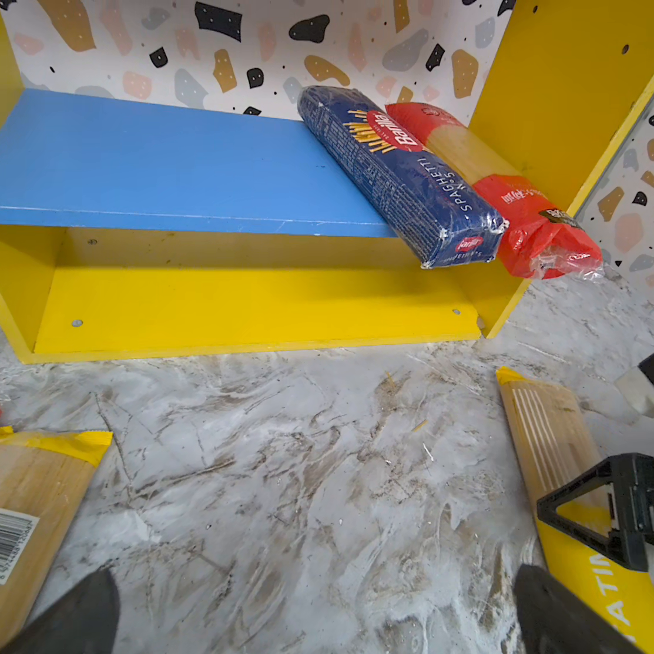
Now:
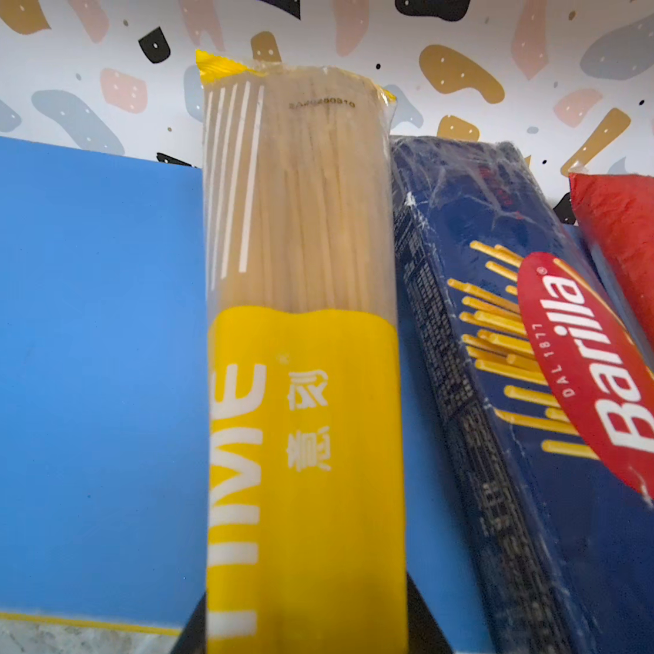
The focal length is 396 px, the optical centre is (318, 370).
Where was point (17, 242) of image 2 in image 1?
[144, 131]
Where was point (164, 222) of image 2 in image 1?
[206, 126]
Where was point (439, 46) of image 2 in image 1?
[313, 55]
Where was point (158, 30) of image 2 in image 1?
[161, 48]
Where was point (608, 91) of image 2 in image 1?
[398, 78]
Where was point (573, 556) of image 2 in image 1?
[393, 169]
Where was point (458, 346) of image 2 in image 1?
[350, 138]
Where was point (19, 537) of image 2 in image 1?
[210, 200]
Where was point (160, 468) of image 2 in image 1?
[250, 187]
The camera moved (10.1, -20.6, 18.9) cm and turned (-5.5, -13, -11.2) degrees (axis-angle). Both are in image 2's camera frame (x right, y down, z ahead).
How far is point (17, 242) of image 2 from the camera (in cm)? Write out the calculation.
Same point in image 1: (144, 131)
Lens distortion: small, but non-square pixels can throw off triangulation
Depth by eye ≈ 17.4 cm
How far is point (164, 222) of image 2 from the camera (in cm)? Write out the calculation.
Same point in image 1: (206, 126)
Lens distortion: small, but non-square pixels can throw off triangulation
Depth by eye ≈ 19.1 cm
